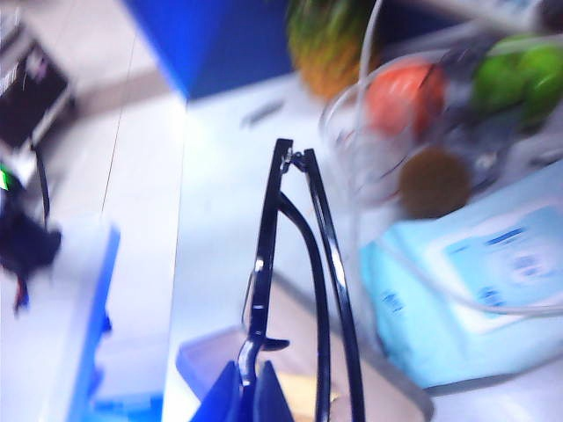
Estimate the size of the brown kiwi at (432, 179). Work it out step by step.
Actual size ≈ 5.9 cm
Opposite edges: (429, 147), (437, 217)
Size in pixels = √((437 - 429)² + (217 - 147)²) = 70 px
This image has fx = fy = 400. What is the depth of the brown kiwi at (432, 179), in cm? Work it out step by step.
Distance from the camera = focal length · actual size / size in pixels = 400 · 5.9 / 70 = 33.7 cm
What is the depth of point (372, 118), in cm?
36.9
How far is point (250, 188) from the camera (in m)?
0.449
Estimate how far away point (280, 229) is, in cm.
40.6
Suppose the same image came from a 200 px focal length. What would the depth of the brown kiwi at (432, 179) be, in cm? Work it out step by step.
Distance from the camera = focal length · actual size / size in pixels = 200 · 5.9 / 70 = 16.9 cm
